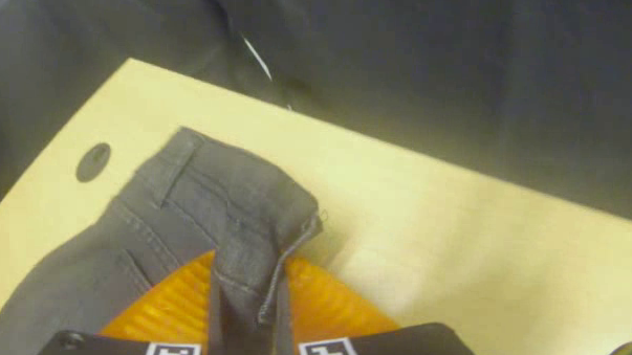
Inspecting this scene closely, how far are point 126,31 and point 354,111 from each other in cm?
47.8

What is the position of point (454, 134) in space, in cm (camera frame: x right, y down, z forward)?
(24.6, -7.7, 56.8)

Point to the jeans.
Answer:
(160,222)

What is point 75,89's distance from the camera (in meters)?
0.524

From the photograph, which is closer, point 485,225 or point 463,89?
point 485,225

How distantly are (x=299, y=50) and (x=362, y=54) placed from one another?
0.122m

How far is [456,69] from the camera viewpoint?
44.9 centimetres

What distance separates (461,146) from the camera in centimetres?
57.9

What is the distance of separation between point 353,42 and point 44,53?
1.788ft

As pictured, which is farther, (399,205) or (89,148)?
(89,148)

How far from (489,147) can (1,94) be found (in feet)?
2.845

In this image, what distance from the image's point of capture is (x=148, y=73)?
393 millimetres

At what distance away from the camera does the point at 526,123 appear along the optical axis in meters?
0.463

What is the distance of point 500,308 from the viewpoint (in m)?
0.152

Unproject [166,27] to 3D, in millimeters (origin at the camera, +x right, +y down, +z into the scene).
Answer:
(-286, -338, 577)

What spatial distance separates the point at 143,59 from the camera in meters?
0.589

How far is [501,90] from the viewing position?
0.440 metres
